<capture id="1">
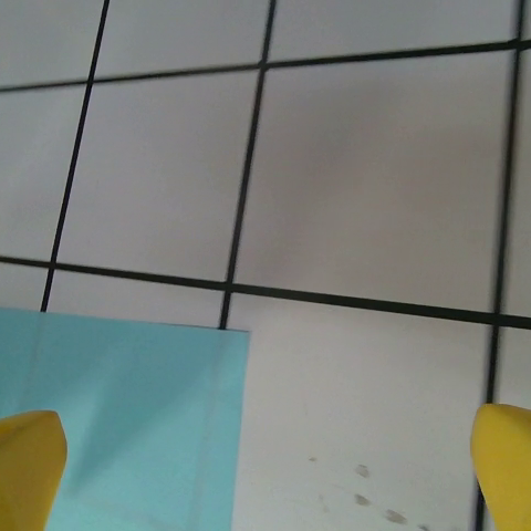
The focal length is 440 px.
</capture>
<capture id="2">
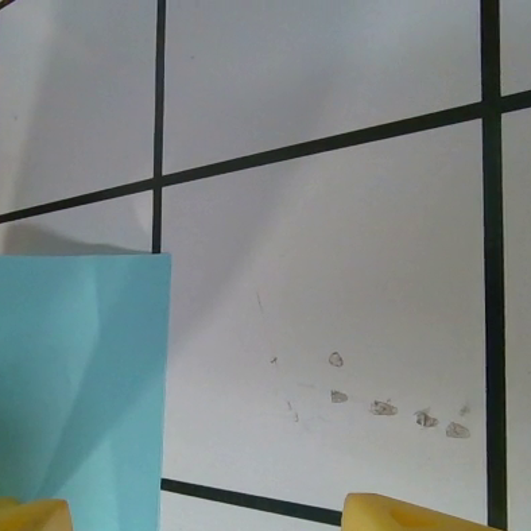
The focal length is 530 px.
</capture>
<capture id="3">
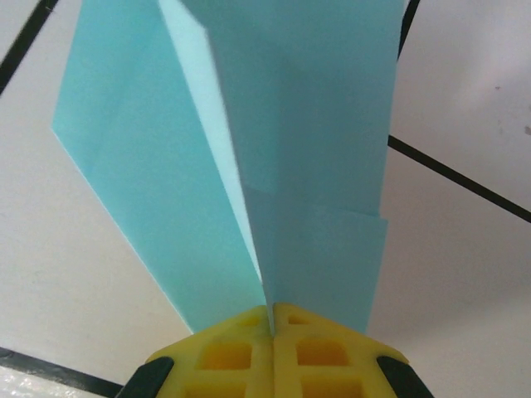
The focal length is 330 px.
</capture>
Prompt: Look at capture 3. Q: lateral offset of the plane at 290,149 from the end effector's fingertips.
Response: 0.6 centimeters to the right

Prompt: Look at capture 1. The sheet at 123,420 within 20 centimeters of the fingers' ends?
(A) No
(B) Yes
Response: (B) Yes

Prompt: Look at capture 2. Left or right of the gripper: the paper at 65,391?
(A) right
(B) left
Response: (B) left

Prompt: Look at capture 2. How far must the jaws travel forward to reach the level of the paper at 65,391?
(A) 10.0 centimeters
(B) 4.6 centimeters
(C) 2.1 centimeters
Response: (A) 10.0 centimeters

